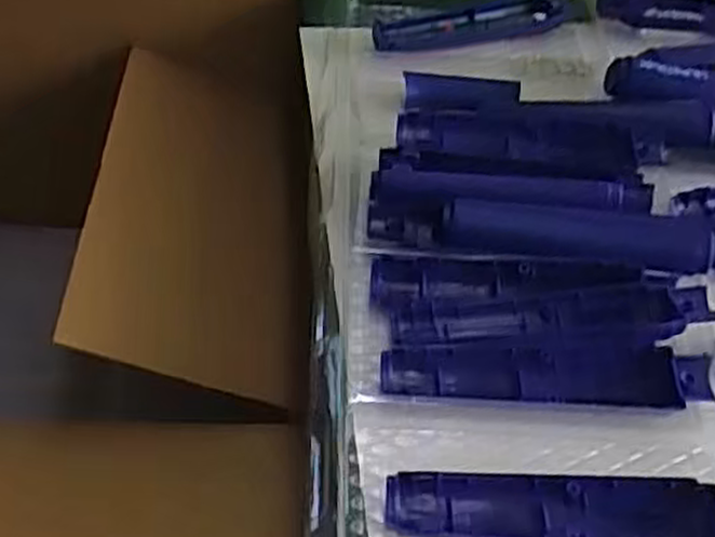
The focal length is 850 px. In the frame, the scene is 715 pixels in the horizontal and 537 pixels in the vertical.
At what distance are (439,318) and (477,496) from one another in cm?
10.8

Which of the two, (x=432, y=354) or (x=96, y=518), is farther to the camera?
(x=96, y=518)

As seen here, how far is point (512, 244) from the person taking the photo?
500mm

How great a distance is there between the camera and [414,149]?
0.545 metres

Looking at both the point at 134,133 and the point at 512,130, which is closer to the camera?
the point at 512,130

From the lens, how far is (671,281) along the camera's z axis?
492mm

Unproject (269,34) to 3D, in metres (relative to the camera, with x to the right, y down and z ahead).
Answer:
(-0.080, -0.212, 0.765)

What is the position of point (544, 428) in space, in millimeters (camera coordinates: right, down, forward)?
(94, 81, 441)

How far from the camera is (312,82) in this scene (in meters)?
0.644

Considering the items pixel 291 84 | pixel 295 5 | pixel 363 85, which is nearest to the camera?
pixel 363 85

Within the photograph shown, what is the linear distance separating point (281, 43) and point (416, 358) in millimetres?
422

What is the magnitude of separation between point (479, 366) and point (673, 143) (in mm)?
231

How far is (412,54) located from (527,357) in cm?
31.4

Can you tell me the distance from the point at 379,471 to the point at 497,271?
141 mm

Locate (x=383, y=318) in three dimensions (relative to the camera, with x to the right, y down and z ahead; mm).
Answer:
(15, 28, 483)

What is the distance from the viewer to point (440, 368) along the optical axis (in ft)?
1.475

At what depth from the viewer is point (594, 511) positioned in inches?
16.08

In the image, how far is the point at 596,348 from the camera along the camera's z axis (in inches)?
18.07

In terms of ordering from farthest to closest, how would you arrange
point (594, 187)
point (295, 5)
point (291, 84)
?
point (291, 84) → point (295, 5) → point (594, 187)

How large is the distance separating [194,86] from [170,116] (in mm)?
55

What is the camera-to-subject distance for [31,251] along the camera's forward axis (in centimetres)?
90.9

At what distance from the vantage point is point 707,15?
72.8 cm

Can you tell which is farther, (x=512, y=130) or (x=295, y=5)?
(x=295, y=5)
